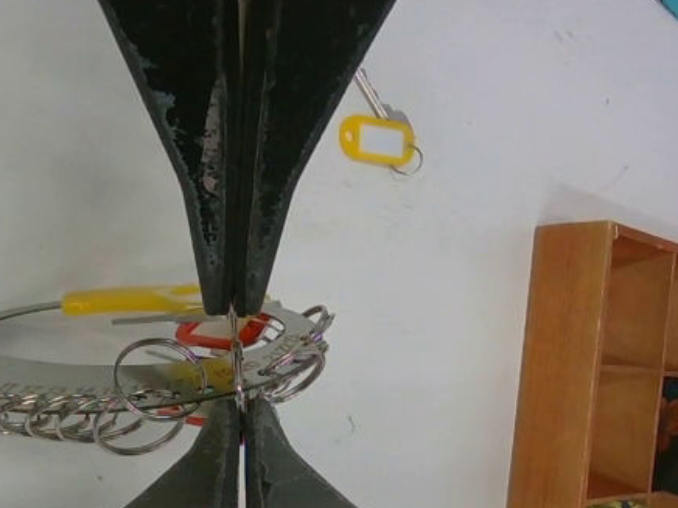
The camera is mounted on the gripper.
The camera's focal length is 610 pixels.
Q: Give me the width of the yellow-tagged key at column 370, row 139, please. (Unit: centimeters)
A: 2.3 cm
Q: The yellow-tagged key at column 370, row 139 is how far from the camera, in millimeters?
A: 311 mm
